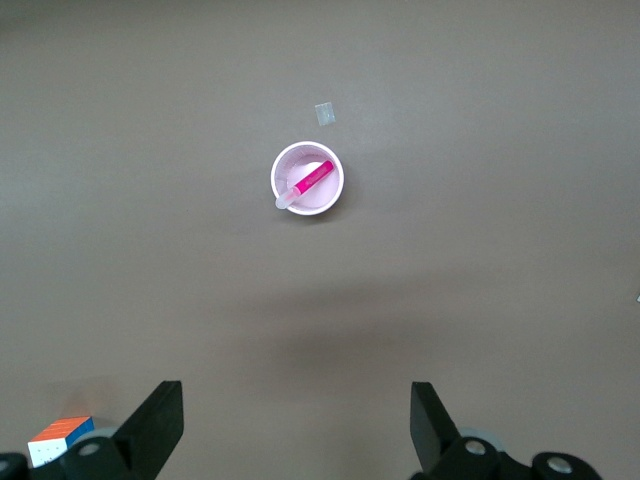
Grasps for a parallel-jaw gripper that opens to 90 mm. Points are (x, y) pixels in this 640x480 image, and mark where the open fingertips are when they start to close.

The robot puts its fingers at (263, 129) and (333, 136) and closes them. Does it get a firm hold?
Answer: No

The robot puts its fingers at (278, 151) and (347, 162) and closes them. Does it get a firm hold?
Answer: Yes

